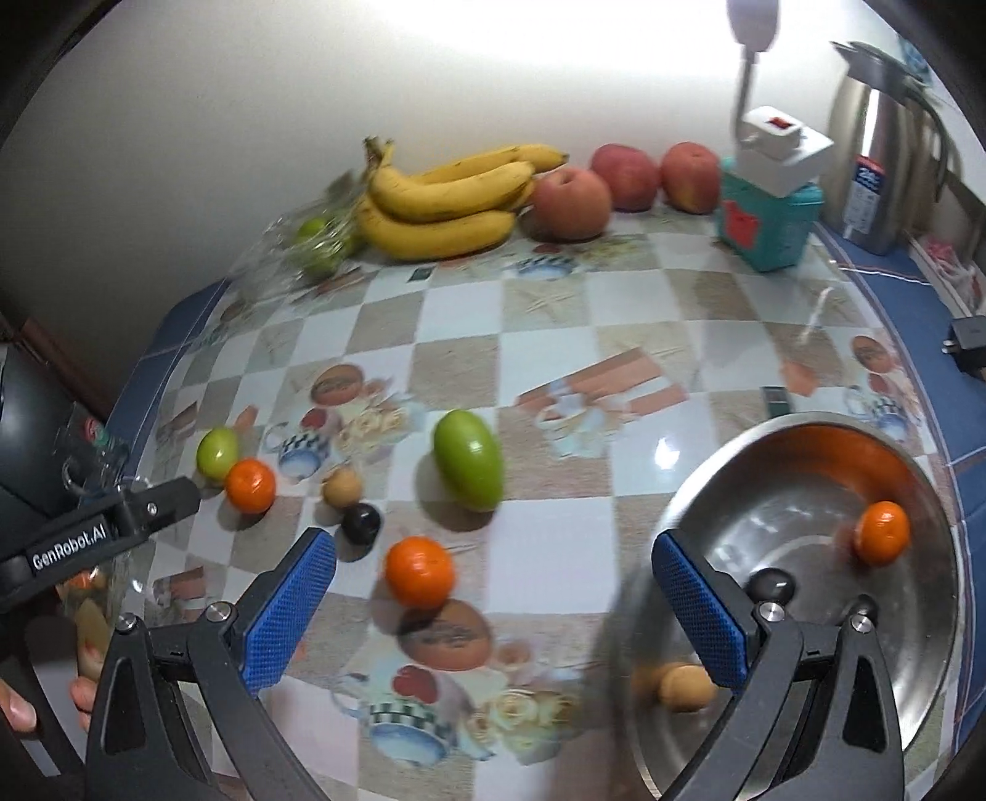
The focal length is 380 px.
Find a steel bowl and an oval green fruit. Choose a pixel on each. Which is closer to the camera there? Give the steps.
Steel bowl: pixel (802, 441), depth ≈ 15.5 cm
Oval green fruit: pixel (469, 459), depth ≈ 18.9 cm
Comparison: 15.5 < 18.9
Closer: steel bowl
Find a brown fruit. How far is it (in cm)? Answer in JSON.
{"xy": [681, 684], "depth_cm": 12.0}
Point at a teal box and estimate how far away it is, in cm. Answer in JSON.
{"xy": [771, 228], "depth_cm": 21.2}
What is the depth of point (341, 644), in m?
0.179
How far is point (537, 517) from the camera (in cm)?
19.8
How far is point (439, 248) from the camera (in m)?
0.325
